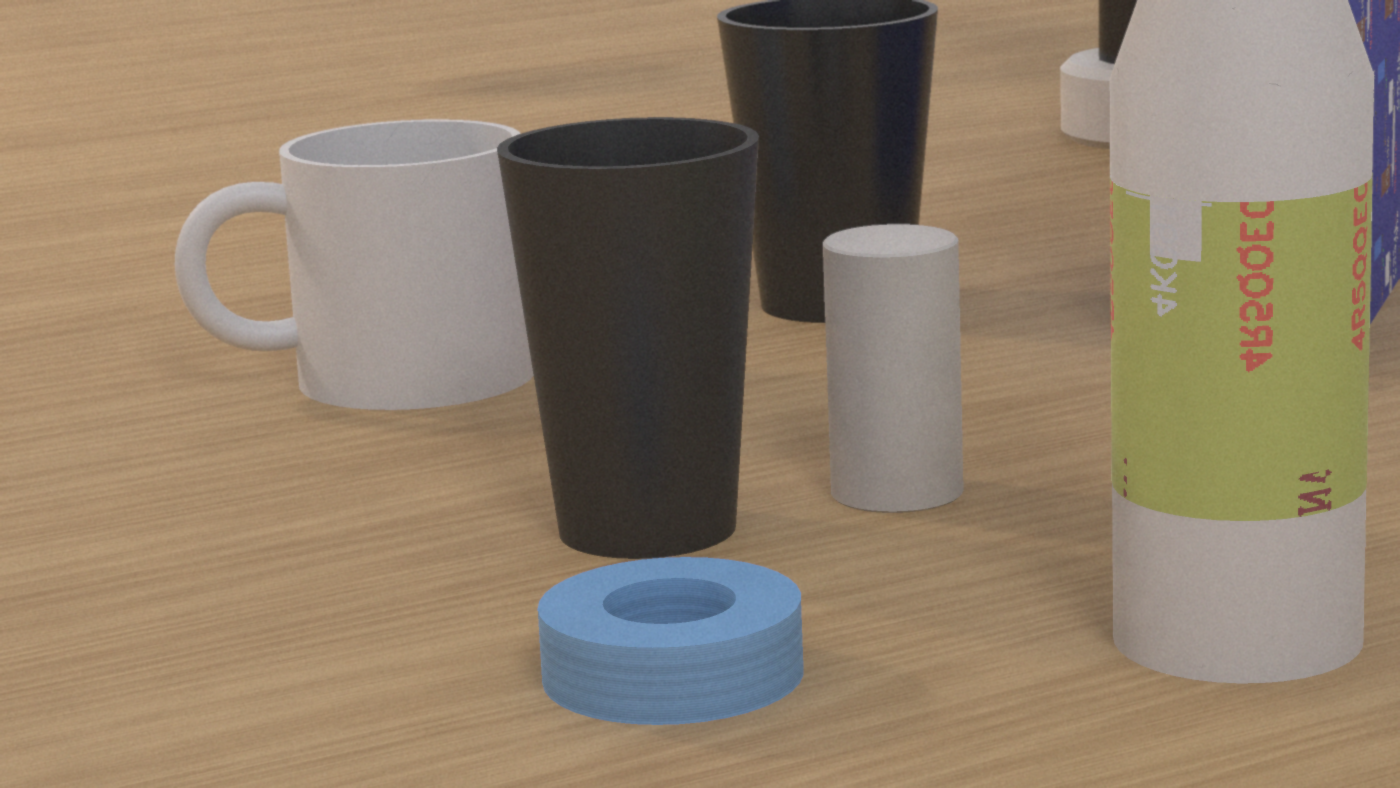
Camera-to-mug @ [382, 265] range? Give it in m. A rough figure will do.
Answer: 0.94 m.
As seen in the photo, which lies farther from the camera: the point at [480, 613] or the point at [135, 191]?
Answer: The point at [135, 191].
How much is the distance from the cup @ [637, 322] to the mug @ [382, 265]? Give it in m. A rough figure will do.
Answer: 0.18 m.
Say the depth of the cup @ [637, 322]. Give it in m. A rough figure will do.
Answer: 0.77 m.
